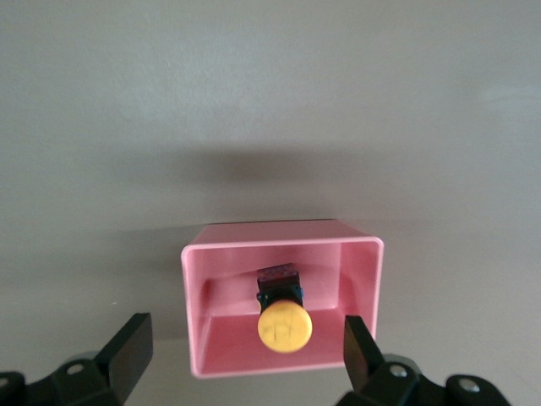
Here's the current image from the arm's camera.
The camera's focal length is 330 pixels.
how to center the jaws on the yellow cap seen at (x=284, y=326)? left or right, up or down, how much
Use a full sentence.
For a straight-on approach to the yellow cap seen at (x=284, y=326), shift the end effector 2.0 cm to the right and 3.4 cm down.
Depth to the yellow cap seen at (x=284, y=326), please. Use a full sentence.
From the look of it, the yellow cap seen at (x=284, y=326) is 23.0 cm from the camera.
